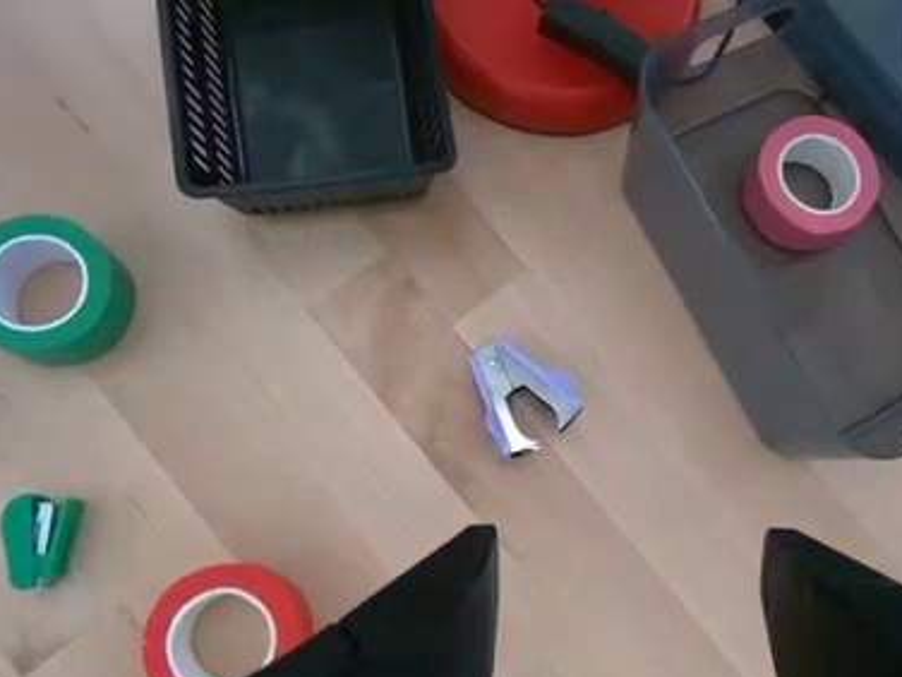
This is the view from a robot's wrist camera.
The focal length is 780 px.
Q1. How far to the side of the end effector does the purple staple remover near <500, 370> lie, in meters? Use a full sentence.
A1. The TCP must translate sideways to align with the purple staple remover near <500, 370>, by 0.041 m left.

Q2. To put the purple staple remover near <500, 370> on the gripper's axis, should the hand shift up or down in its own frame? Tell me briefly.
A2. Move down.

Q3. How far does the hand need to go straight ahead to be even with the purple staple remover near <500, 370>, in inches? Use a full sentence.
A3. Along the gripper's pointing direction, the purple staple remover near <500, 370> lies ahead of the fingertips by 9.8 in.

